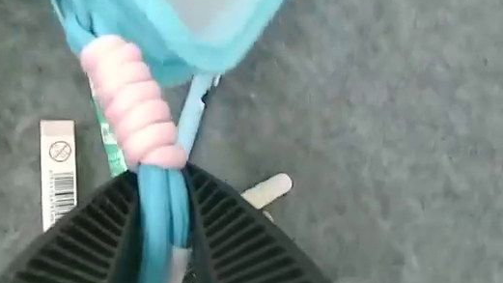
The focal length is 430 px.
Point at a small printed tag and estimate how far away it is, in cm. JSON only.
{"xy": [57, 144], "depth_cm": 21.2}
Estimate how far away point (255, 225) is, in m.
0.10
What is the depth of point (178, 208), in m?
0.11
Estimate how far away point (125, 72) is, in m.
0.12
